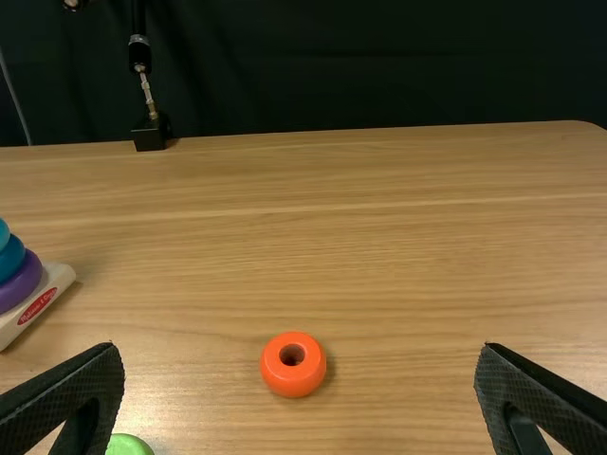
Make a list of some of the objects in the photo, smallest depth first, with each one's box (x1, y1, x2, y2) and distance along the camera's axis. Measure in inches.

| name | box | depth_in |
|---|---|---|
| orange ring | [260, 332, 326, 397] | 9.9 |
| ring stacking toy | [0, 219, 75, 352] | 11.5 |

